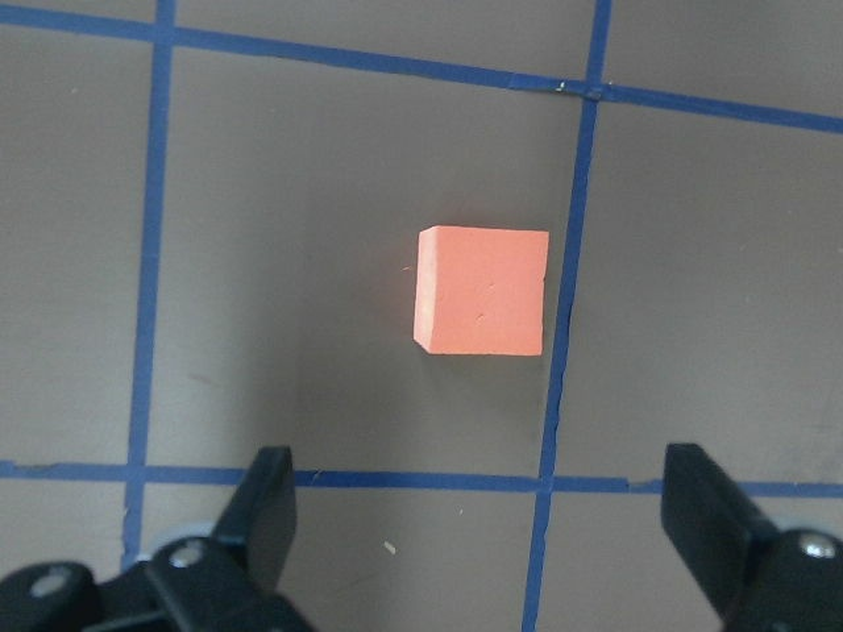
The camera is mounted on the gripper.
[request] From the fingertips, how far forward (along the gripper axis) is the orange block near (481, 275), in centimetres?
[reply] 15.4 centimetres
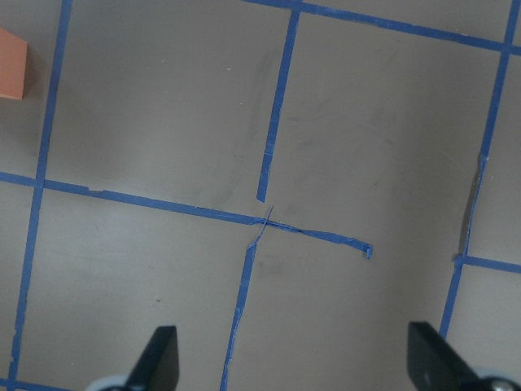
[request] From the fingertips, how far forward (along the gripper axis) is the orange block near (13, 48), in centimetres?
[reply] 24.4 centimetres
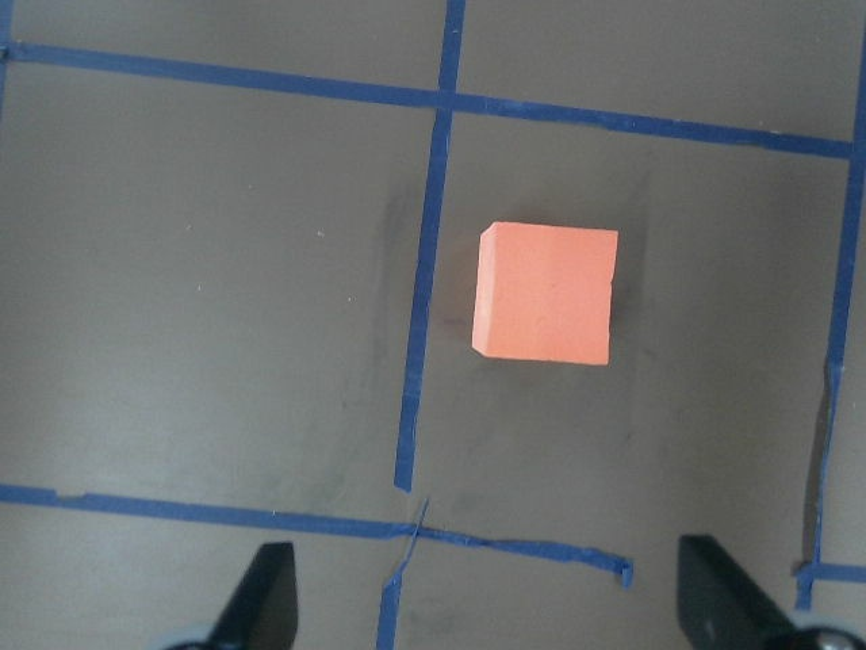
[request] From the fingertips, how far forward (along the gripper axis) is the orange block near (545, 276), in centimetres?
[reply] 13.7 centimetres
